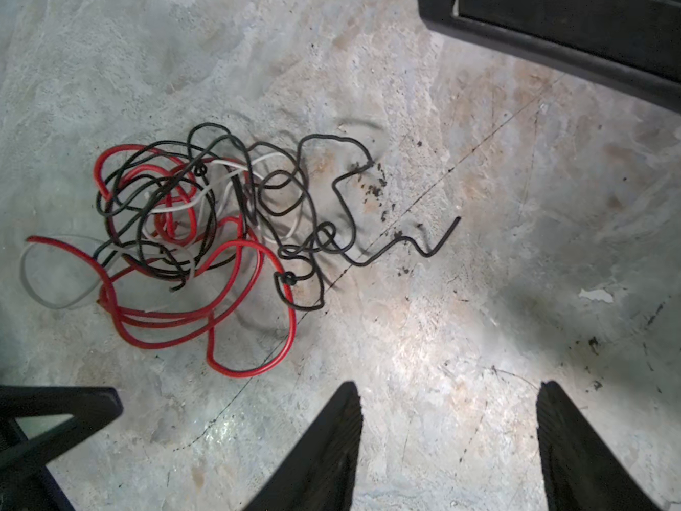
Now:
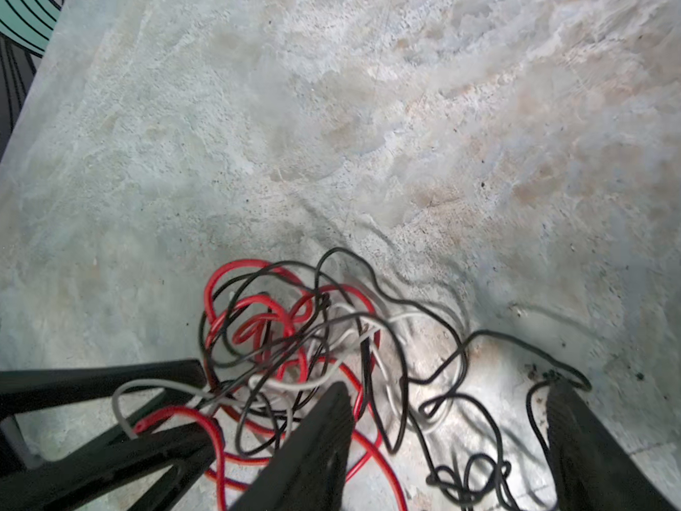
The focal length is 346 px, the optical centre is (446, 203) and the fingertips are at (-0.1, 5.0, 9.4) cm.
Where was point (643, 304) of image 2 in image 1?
[417, 93]
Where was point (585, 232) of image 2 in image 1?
[379, 56]
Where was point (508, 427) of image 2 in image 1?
[341, 211]
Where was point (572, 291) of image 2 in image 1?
[375, 101]
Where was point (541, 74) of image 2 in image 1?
out of view
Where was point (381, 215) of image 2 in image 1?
[248, 93]
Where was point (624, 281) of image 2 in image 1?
[404, 82]
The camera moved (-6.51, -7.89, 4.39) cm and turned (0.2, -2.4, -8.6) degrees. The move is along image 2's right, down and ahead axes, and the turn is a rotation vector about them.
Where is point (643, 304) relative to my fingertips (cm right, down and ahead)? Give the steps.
In image 1: (417, 93)
Lens distortion: small
Corrected for the turn = (417, 93) rotated by (-0.2, 2.4, 8.6) degrees = (448, 92)
Disparity in y = 92 - 304 = -212 px
Pixels from centre = 92 - 203 = -111 px
Depth = (focal length * move down - pixels from centre * move ahead) / disparity = (346 * (-7.89) - (-111) * 4.39) / (-212) = (-2729.94 - (-487.29)) / (-212) = -2242.65 / (-212) = 10.6 cm
Right of the camera: about 6.0 cm
Down from the camera: about 2.9 cm
From the fingertips = (right, down, depth) - fingertips = (6.0, 2.9, 10.6) - (-0.1, 5.0, 9.4) = (6.1, -2.1, 1.2) cm
Between the fingers? no
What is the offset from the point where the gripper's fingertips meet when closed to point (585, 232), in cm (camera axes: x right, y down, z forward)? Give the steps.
In image 1: (379, 56)
Lens distortion: small
Corrected for the turn = (379, 56) rotated by (-0.2, 2.4, 8.6) degrees = (416, 51)
Disparity in y = 51 - 232 = -181 px
Pixels from centre = 51 - 203 = -152 px
Depth = (focal length * move down - pixels from centre * move ahead) / disparity = (346 * (-7.89) - (-152) * 4.39) / (-181) = (-2729.94 - (-667.28)) / (-181) = -2062.66 / (-181) = 11.4 cm
Right of the camera = (x - centre x) * depth / focal length = (585 - 446) * 11.4 / 346 = 4.6 cm
Down from the camera = (y - centre y) * depth / focal length = (232 - 203) * 11.4 / 346 = 1.0 cm
From the fingertips = (right, down, depth) - fingertips = (4.6, 1.0, 11.4) - (-0.1, 5.0, 9.4) = (4.7, -4.0, 2.0) cm
Between the fingers? no
